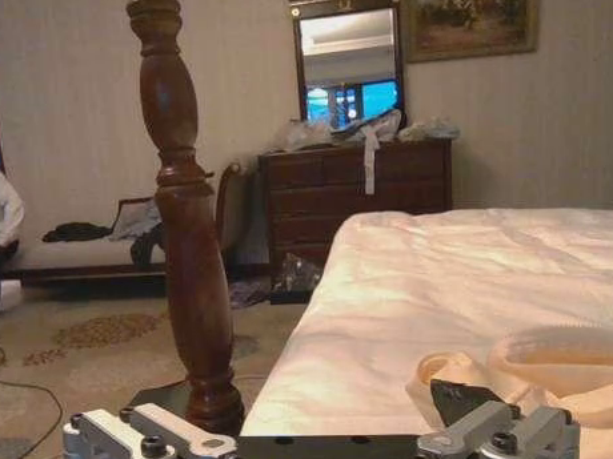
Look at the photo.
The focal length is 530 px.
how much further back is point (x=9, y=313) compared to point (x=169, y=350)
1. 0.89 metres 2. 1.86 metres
1.
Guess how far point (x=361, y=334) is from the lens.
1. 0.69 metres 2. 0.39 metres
1.
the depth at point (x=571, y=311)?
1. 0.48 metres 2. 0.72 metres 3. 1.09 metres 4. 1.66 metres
2.
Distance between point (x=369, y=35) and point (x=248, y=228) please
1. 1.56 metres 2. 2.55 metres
1.
